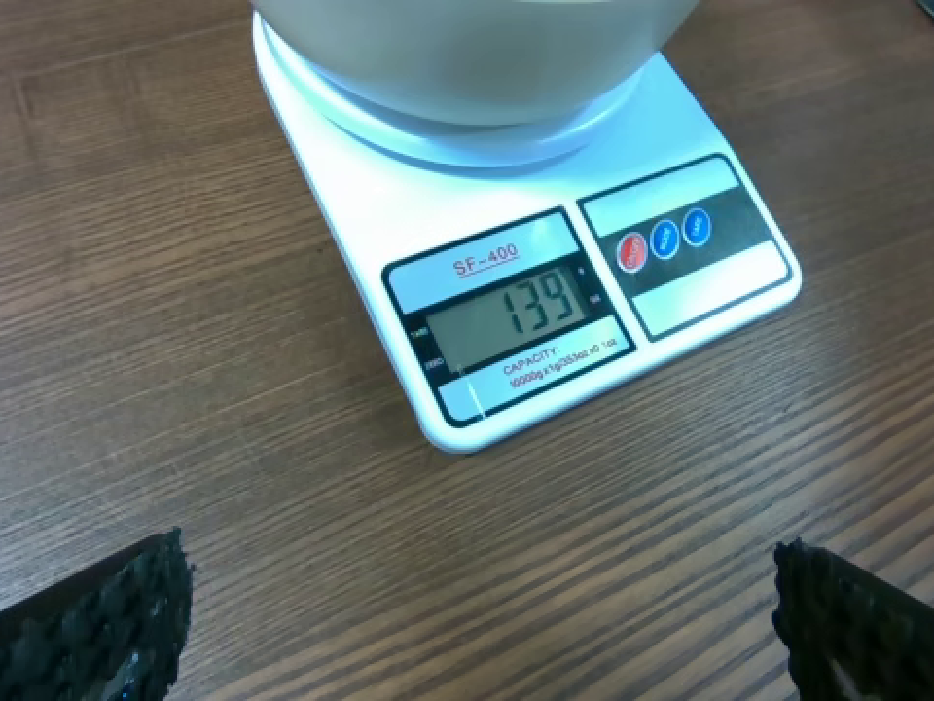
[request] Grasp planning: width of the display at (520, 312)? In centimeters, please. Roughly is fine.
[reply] 2
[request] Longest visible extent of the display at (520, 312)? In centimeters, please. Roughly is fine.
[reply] 5
